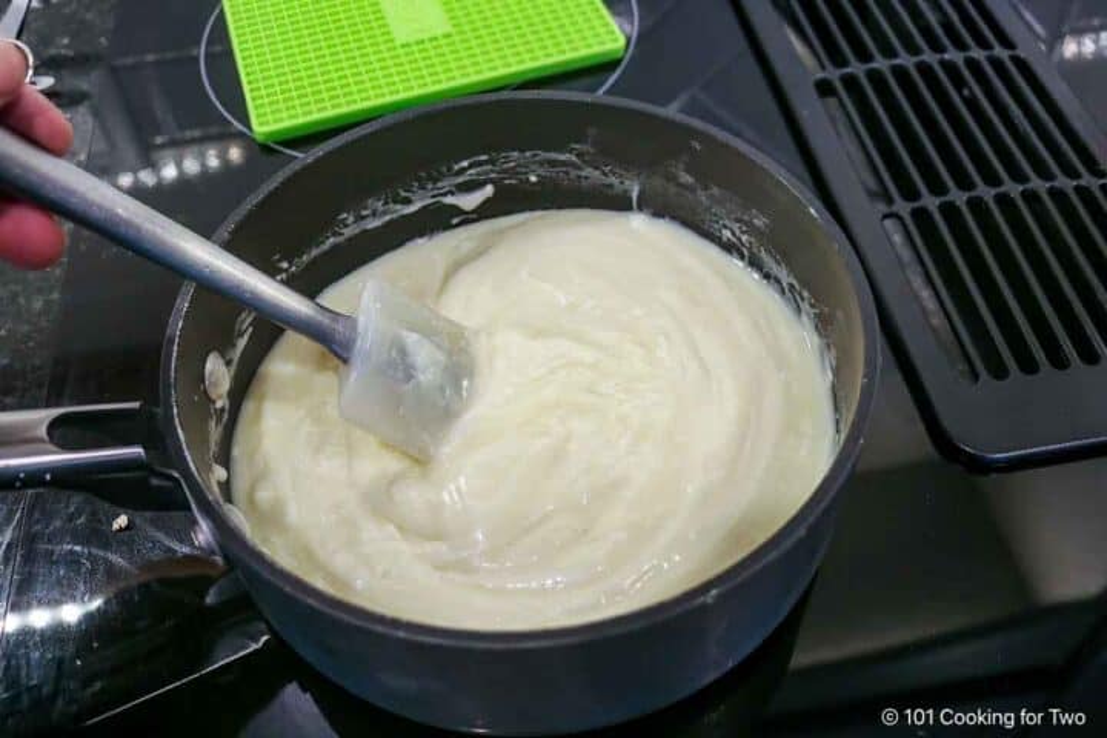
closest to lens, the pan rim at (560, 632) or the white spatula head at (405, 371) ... the pan rim
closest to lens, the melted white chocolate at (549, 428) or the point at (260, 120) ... the melted white chocolate at (549, 428)
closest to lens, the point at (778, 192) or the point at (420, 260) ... the point at (778, 192)
